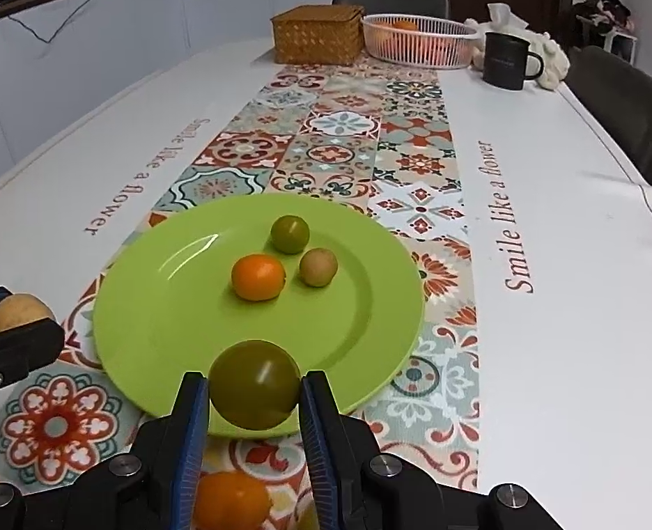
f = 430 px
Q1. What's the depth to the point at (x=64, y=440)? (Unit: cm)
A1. 20.0 cm.

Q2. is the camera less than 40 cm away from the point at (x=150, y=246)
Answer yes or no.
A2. Yes.

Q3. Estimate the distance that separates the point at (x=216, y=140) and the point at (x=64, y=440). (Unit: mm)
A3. 393 mm.

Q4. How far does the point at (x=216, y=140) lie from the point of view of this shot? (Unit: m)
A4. 0.497 m.

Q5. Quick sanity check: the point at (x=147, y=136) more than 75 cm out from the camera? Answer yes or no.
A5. No.

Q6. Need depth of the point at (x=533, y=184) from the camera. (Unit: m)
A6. 0.429 m.

